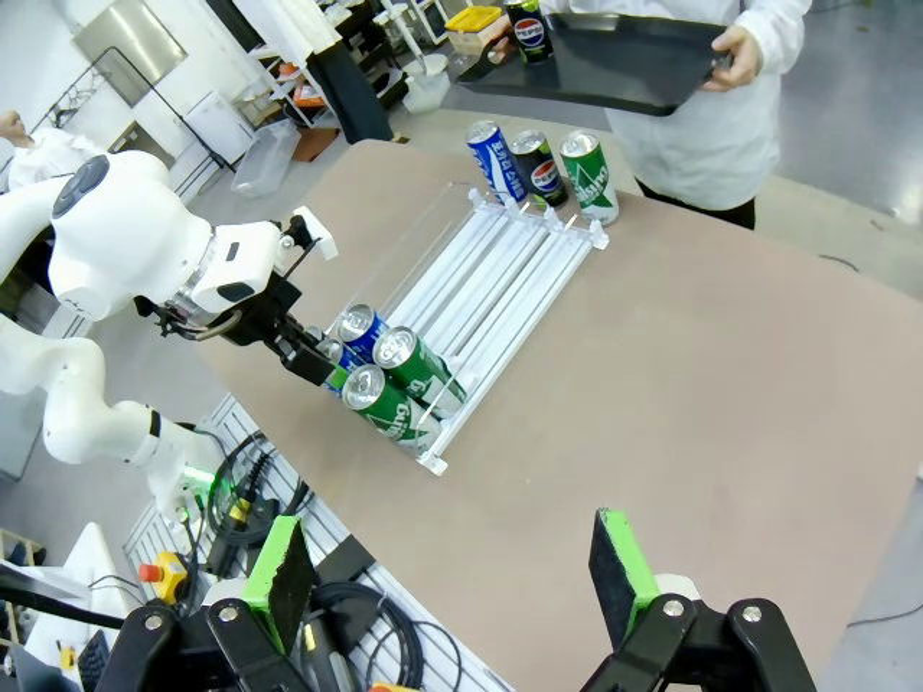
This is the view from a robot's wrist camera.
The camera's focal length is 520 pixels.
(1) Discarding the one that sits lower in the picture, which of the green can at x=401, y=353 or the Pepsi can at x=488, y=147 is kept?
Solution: the Pepsi can
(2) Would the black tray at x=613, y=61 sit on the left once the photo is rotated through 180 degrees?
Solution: yes
